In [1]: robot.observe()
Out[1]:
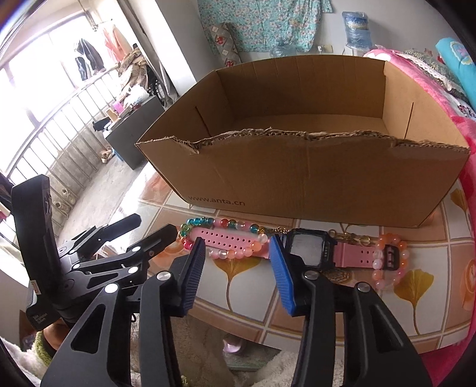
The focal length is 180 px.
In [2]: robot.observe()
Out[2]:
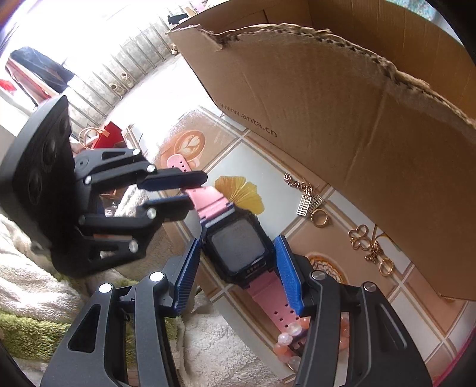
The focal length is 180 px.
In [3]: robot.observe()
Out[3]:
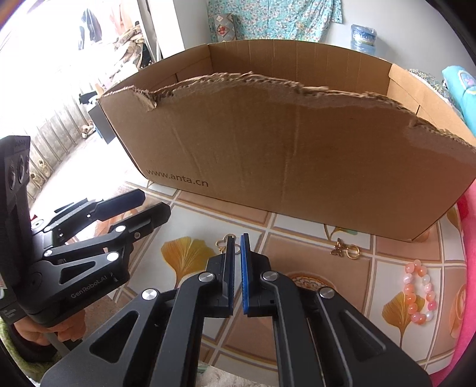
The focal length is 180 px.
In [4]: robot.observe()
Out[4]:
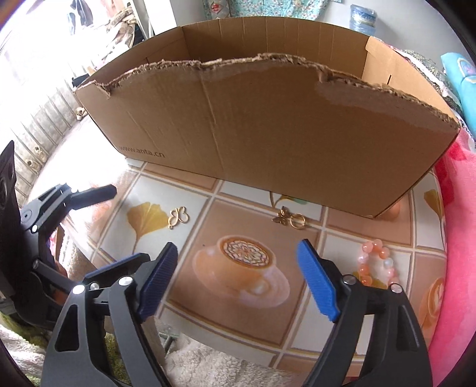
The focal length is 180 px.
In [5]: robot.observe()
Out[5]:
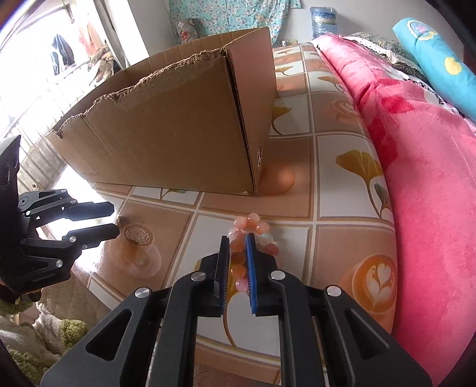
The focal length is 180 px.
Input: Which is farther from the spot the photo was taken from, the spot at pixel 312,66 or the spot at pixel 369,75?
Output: the spot at pixel 312,66
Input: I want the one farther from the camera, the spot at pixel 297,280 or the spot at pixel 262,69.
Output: the spot at pixel 262,69
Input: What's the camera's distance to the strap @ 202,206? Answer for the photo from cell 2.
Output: about 0.150 meters
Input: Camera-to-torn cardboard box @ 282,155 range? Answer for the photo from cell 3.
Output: about 0.094 meters
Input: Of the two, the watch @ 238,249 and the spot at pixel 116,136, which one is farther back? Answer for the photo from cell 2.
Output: the spot at pixel 116,136
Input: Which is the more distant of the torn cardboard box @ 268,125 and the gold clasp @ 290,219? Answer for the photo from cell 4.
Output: the gold clasp
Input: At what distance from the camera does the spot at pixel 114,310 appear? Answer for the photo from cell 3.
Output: about 0.112 meters
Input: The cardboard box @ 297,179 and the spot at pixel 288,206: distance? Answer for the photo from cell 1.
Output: about 0.043 meters
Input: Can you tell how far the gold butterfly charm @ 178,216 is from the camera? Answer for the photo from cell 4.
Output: about 0.151 meters
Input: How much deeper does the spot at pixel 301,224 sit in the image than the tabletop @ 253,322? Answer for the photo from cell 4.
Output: about 0.029 meters
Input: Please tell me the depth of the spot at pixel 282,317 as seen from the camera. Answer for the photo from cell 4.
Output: about 0.103 meters
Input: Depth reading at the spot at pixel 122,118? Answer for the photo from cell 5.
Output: about 0.102 meters
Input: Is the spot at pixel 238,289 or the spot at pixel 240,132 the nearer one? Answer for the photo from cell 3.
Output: the spot at pixel 240,132
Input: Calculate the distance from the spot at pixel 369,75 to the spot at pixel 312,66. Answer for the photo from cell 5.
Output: about 0.122 meters
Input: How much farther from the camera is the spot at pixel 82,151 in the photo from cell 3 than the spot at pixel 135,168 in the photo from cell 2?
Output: 1.219 meters
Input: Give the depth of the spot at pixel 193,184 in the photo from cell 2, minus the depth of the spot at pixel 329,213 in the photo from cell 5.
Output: 0.058 meters
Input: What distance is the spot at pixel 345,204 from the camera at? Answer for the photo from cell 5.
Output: about 0.121 meters
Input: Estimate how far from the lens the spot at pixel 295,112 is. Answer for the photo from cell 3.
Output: about 0.069 meters
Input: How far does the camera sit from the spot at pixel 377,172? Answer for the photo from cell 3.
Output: about 0.074 meters
